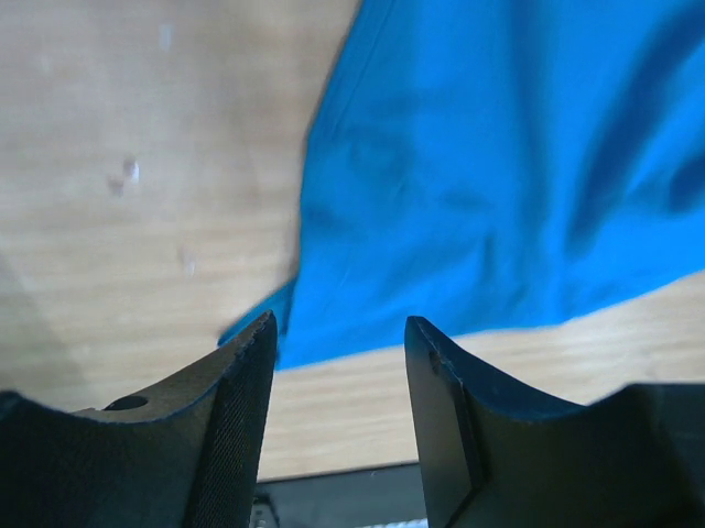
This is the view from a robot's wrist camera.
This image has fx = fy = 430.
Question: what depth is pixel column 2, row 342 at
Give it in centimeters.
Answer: 21.3 centimeters

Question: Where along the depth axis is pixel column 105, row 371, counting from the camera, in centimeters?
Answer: 23.5 centimeters

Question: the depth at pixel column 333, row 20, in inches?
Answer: 5.5 inches

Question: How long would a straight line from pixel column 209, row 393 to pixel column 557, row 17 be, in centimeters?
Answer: 15.5 centimeters

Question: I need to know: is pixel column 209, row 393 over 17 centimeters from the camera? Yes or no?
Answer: no

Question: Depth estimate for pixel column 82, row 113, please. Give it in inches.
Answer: 5.8 inches

